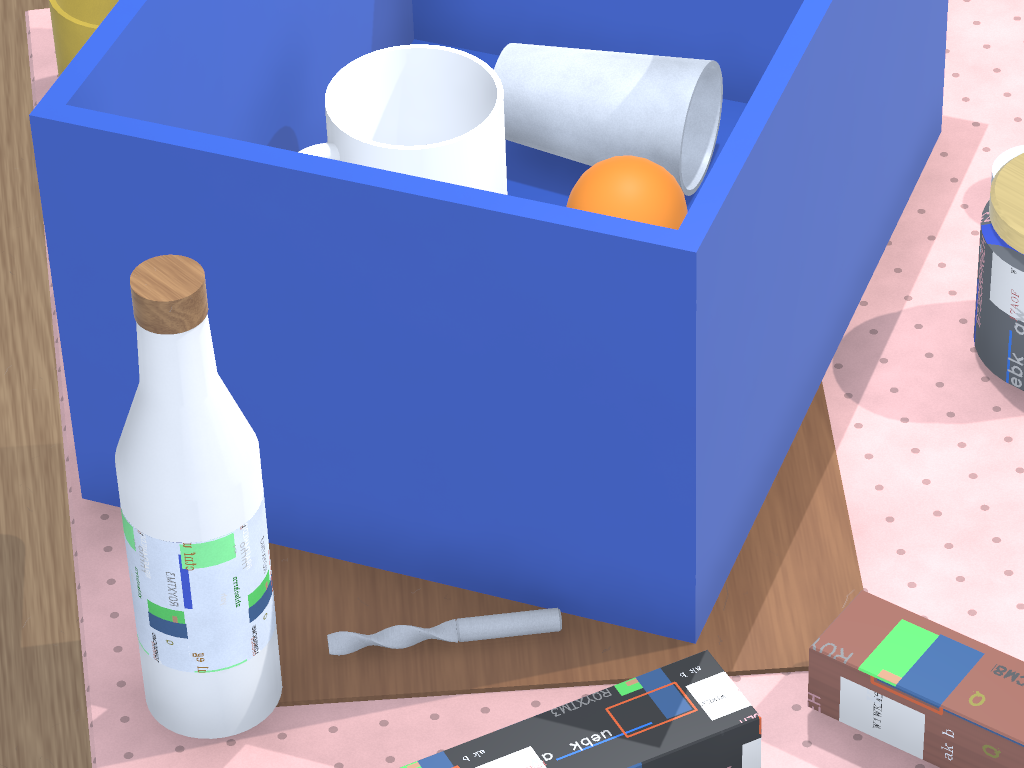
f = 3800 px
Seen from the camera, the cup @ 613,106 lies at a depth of 1.89m.
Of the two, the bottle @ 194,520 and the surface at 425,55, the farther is the surface at 425,55.
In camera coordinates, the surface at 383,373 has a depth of 1.64m.
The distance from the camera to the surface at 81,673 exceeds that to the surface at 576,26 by 0.55m.
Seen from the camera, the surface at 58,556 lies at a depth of 2.62m.
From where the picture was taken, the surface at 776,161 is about 1.63m away.
